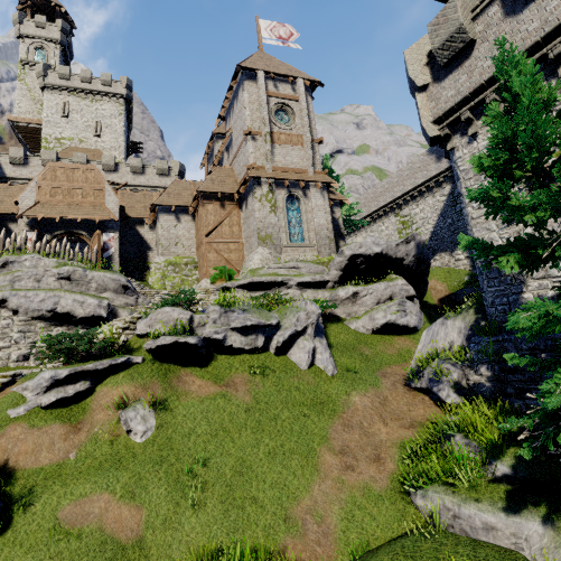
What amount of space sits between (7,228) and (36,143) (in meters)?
27.9

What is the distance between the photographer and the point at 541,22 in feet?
32.2

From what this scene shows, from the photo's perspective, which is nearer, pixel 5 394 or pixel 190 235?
pixel 5 394

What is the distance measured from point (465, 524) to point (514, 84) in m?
9.62

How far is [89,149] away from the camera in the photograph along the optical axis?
150 feet

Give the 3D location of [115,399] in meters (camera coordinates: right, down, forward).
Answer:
(-5.11, 3.63, 11.34)

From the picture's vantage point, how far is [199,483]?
32.5 ft

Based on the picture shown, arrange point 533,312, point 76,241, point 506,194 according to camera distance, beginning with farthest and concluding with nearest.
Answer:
point 76,241, point 506,194, point 533,312

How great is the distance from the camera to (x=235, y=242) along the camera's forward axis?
26.6 metres

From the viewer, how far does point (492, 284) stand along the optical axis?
1227 cm

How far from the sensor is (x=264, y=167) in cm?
2545

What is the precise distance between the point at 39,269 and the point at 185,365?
9989 mm

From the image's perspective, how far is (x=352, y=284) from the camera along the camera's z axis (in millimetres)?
22445

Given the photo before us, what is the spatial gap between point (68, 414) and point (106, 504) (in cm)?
328

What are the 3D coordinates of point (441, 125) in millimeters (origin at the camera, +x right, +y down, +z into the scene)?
(6125, -5911, 13291)

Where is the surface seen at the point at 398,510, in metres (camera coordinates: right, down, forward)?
(3.00, 5.81, 9.68)

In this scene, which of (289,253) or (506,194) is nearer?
(506,194)

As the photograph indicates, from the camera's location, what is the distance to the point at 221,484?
9.99 meters

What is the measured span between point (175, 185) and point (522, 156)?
27.5 meters

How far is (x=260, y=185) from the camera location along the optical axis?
2495 cm

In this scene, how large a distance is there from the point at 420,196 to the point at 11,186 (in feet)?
114

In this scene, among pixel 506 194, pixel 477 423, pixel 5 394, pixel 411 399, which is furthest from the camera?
pixel 411 399
